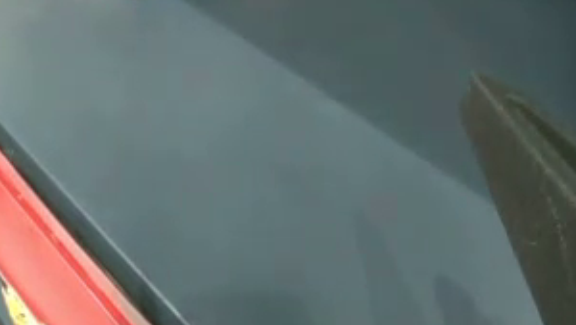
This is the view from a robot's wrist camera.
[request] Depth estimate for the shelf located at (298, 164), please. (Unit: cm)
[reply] It's about 27.6 centimeters away.
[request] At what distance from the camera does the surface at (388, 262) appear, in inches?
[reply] Close to 9.9 inches.
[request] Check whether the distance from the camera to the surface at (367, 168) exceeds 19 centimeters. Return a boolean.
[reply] True
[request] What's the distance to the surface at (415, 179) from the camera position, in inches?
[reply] Depth: 10.9 inches.
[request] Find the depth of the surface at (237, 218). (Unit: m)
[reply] About 0.256 meters.
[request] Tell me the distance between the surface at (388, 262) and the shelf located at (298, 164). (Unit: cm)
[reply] Somewhere around 5.5 centimeters.
